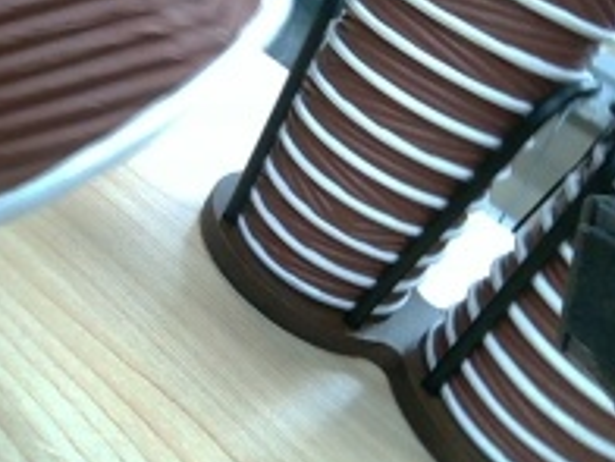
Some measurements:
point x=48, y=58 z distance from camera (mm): 88
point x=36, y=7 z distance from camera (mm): 85
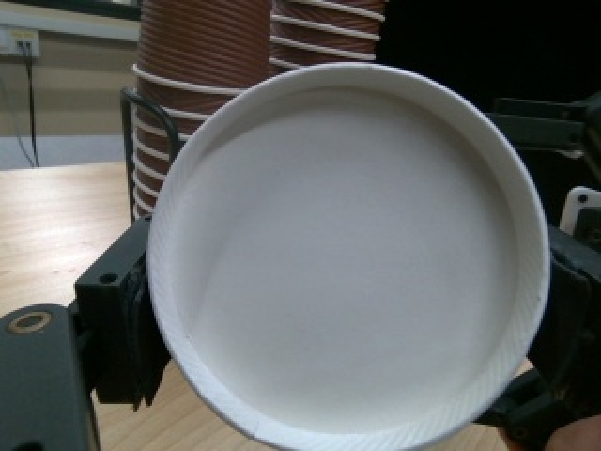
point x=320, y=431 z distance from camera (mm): 76
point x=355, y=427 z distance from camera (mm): 77
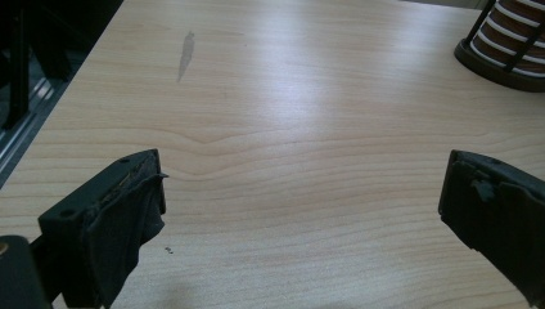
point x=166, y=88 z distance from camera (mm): 208
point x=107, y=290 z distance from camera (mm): 64
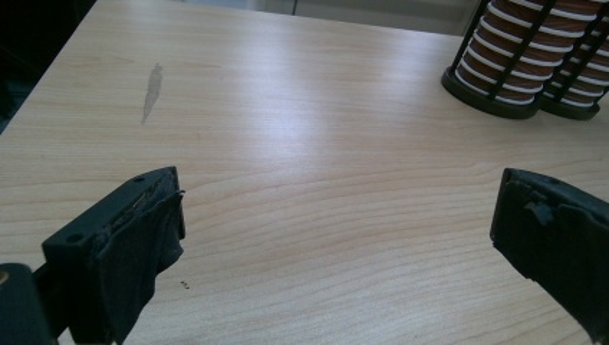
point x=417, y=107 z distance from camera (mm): 306
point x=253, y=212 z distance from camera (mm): 170
